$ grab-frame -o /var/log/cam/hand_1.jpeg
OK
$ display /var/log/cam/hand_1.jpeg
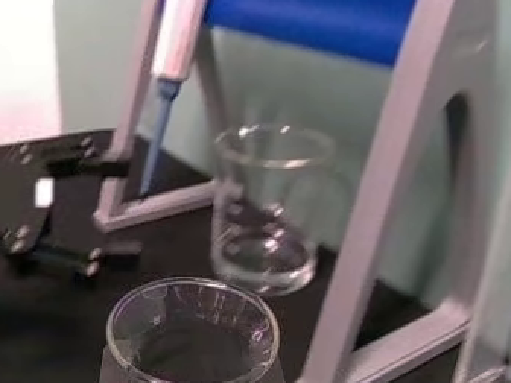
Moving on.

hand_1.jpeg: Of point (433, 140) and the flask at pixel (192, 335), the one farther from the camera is point (433, 140).
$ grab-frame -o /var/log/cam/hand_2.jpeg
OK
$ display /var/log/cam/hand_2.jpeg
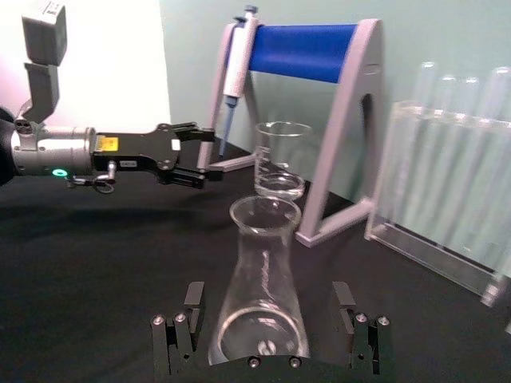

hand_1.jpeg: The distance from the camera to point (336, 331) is 36.6 cm.
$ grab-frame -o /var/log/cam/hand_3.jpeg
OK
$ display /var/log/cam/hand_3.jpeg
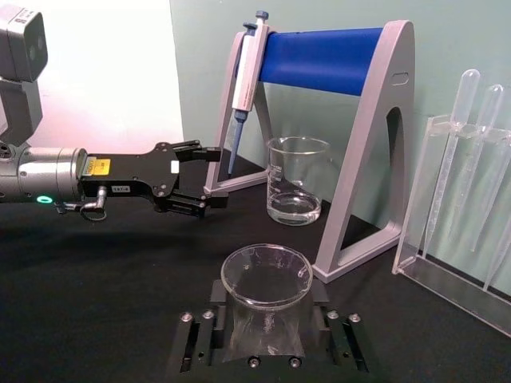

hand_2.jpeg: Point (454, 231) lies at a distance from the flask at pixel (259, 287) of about 33.0 cm.
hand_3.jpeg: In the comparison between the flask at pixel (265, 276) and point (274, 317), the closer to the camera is point (274, 317).
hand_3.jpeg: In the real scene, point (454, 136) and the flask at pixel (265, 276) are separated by 25.1 cm, point to point.
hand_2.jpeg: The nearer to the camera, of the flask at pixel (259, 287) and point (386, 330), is point (386, 330).
